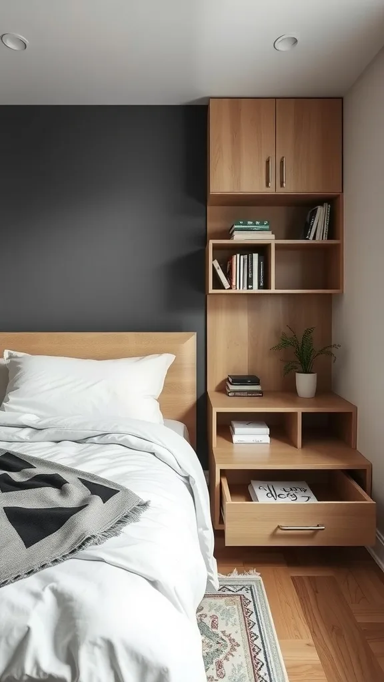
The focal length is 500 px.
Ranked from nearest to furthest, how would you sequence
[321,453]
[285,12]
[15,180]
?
[285,12] < [321,453] < [15,180]

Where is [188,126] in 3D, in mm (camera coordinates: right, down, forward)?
(-21, -1222, 2824)

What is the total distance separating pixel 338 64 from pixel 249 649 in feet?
8.07

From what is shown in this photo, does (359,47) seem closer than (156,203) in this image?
Yes

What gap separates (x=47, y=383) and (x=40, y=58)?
1502 mm

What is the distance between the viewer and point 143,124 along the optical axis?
2.82 m

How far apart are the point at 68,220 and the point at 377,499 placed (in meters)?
2.16

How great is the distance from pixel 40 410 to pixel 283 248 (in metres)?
1.57

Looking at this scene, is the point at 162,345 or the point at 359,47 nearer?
the point at 359,47

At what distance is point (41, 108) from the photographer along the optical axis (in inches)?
111

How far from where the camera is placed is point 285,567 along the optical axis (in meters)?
2.17

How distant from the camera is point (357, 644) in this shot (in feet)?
5.48

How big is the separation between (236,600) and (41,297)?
1877 mm

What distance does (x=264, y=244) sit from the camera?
2.70 m

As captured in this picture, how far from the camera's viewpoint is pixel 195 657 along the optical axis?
0.98 meters

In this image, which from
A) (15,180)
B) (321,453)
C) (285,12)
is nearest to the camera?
(285,12)

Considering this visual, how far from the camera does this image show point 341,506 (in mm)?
2080

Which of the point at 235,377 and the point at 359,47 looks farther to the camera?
the point at 235,377

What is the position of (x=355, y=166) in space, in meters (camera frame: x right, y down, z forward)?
(0.81, -0.87, 2.47)

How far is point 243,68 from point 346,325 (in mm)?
1369

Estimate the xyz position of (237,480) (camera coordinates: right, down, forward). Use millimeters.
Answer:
(258, 788, 2805)

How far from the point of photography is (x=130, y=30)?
6.70 ft

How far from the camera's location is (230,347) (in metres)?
2.87
